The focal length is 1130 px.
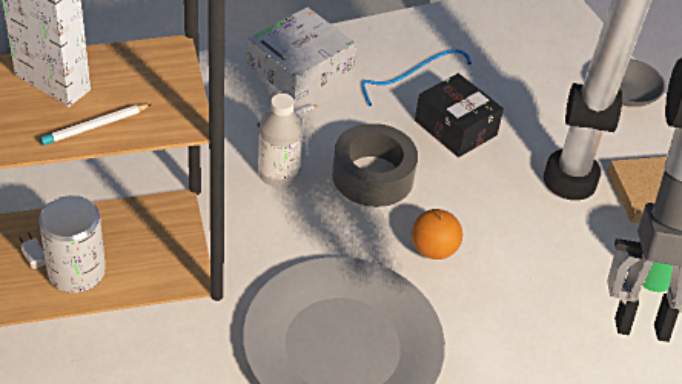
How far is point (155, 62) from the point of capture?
1306mm

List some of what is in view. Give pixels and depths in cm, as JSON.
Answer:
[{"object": "box", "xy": [301, 54], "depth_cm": 168.5}, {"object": "can", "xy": [72, 243], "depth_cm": 134.1}]

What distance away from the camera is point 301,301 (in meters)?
1.436

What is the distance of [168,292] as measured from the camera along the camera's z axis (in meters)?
1.430

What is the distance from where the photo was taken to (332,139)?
164.4 cm

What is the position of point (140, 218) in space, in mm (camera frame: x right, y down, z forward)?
(-270, 37, 1507)

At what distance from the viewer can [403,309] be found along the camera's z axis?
1.435m

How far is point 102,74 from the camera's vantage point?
1285 mm

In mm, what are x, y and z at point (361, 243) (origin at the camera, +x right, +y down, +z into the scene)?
(27, 68, 1516)

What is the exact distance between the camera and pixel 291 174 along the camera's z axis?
1560mm

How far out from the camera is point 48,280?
4.680 feet
